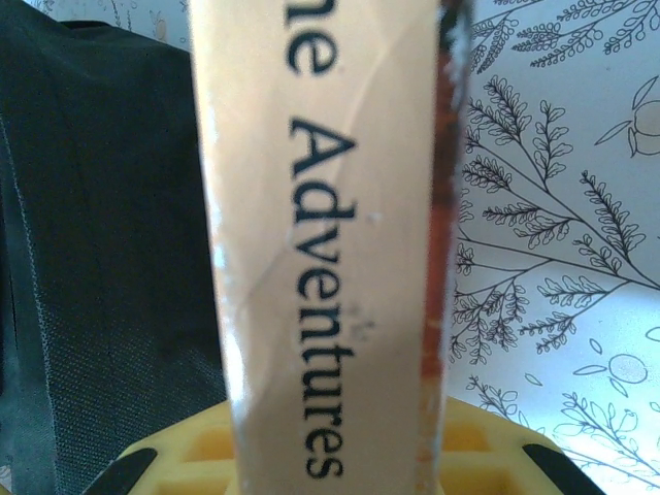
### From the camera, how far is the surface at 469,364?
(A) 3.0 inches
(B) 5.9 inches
B

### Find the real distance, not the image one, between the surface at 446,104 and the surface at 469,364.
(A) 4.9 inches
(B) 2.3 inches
A

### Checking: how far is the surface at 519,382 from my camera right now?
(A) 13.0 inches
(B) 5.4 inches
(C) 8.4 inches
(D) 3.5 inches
B

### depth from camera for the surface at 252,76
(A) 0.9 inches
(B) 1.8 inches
B

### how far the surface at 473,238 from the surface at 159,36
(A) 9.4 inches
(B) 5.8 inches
A

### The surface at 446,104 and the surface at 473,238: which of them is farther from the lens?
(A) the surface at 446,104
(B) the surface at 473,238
B

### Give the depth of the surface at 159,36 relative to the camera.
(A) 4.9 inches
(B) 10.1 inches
B

